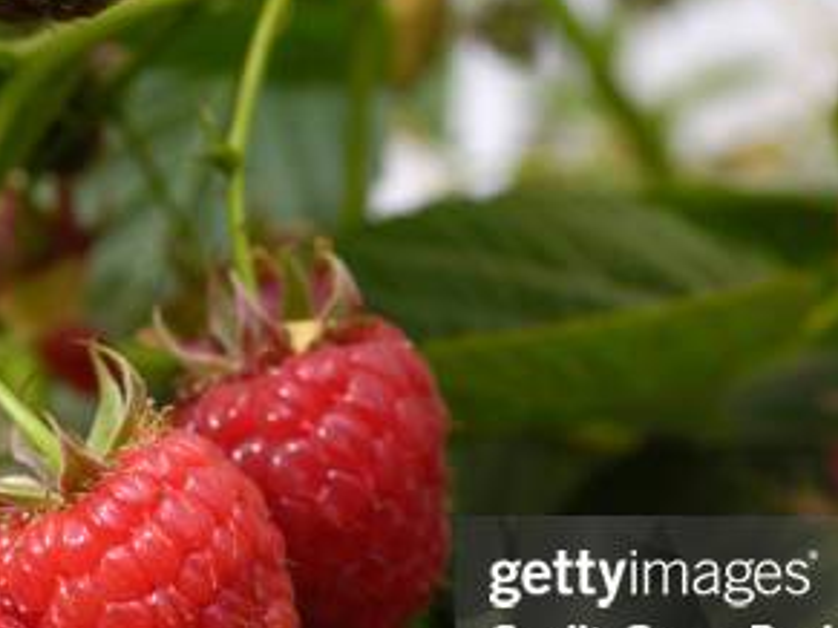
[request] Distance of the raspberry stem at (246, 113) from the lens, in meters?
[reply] 0.226 m
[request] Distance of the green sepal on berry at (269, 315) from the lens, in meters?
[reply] 0.221 m
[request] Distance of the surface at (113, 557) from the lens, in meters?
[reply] 0.196 m
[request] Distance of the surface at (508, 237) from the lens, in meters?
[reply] 0.280 m
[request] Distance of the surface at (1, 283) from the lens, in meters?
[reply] 0.271 m
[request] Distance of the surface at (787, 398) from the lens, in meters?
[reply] 0.308 m
